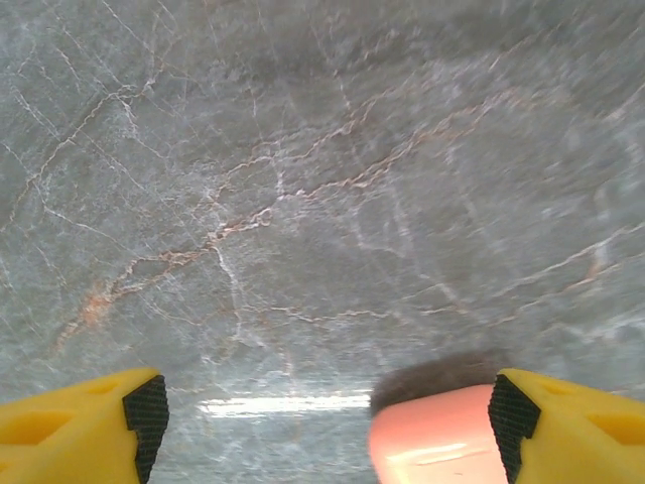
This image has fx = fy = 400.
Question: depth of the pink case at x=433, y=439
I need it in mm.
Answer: 140

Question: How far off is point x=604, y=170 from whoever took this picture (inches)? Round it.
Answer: 5

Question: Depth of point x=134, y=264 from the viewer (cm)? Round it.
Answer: 16

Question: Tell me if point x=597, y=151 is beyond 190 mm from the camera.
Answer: No.

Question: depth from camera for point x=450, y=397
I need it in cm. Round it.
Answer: 15

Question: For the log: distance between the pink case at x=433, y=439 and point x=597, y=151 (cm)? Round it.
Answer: 11

